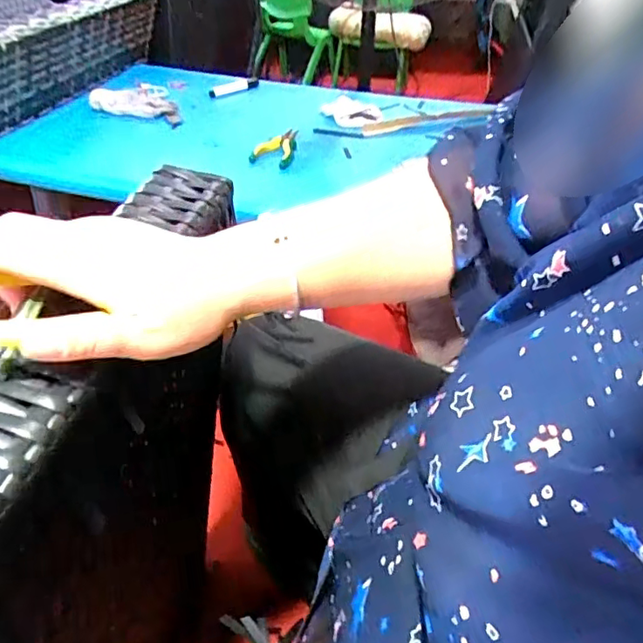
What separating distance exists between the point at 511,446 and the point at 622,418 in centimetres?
4.8

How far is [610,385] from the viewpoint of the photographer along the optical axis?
0.721ft

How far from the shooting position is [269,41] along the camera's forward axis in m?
2.660

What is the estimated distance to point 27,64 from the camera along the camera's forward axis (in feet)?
3.241

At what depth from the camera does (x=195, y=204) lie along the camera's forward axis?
417 mm

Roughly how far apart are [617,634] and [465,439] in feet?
0.352

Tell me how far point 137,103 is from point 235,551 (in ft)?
2.985

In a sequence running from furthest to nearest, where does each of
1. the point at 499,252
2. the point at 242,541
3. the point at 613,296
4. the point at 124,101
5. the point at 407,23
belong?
1. the point at 407,23
2. the point at 124,101
3. the point at 242,541
4. the point at 499,252
5. the point at 613,296

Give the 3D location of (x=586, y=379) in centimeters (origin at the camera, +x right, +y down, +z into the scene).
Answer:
(10.6, 2.3, 23.0)

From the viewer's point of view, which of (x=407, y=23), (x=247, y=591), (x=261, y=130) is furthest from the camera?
(x=407, y=23)

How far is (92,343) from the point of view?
260mm

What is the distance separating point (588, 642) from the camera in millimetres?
175

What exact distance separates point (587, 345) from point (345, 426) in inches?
14.63

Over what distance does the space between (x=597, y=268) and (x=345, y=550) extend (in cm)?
26.1

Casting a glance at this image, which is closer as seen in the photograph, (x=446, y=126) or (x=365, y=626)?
(x=365, y=626)

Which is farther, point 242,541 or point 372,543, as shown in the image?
point 242,541

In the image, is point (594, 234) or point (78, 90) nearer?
point (594, 234)

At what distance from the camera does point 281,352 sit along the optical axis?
21.73 inches

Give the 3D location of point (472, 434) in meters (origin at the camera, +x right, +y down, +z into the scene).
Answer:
(0.071, 0.053, 0.268)

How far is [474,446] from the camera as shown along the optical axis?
26.0 cm

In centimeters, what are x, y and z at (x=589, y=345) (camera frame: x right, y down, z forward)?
(10.7, 0.9, 23.2)

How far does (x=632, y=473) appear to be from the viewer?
19.8 cm

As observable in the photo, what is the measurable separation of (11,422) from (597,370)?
0.253m
